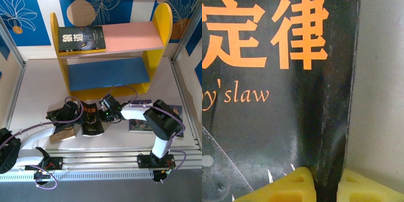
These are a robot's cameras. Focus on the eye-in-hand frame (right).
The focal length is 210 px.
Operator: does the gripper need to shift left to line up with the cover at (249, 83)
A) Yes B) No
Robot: A) Yes
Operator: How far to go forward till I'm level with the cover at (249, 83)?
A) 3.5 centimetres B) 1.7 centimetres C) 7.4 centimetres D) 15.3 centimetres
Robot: B) 1.7 centimetres
